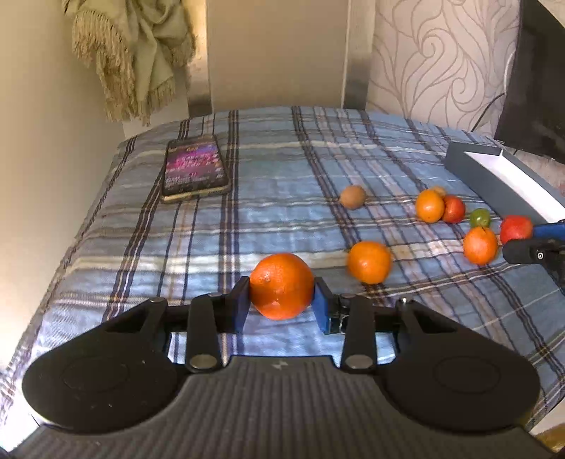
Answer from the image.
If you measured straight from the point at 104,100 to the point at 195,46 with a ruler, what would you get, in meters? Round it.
0.21
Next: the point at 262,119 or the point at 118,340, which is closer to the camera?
point at 118,340
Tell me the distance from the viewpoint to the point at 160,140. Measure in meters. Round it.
0.38
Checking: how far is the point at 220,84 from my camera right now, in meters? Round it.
0.49
